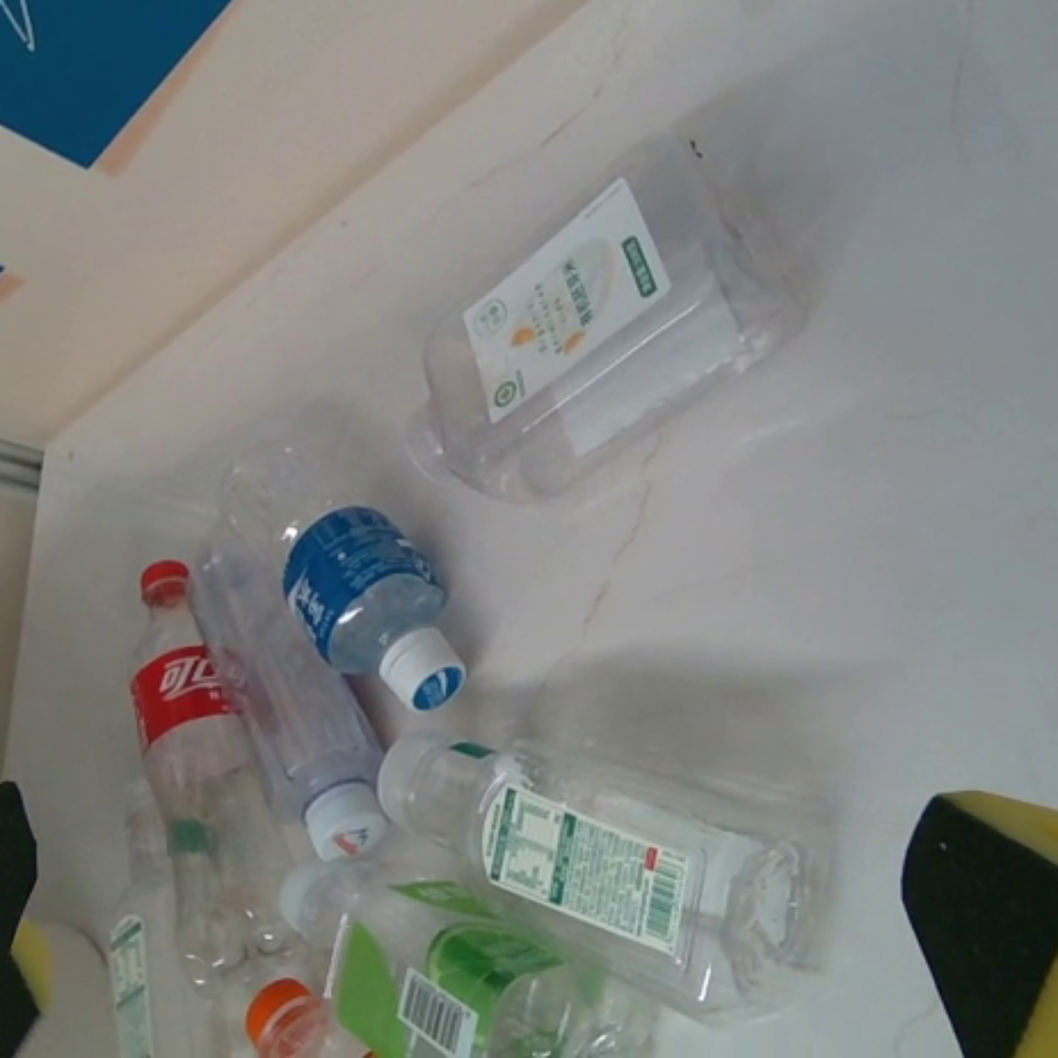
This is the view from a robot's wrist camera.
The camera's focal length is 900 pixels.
The blue-labelled bottle located at <359, 588> and the green-white label located at <558, 858>: which of them is farther from the lens?
Answer:
The blue-labelled bottle
the green-white label located at <558, 858>, width
[centimetres]
Answer:
2.9 centimetres
how wide would u say the blue-labelled bottle located at <359, 588> is
[centimetres]
Answer:
5.8 centimetres
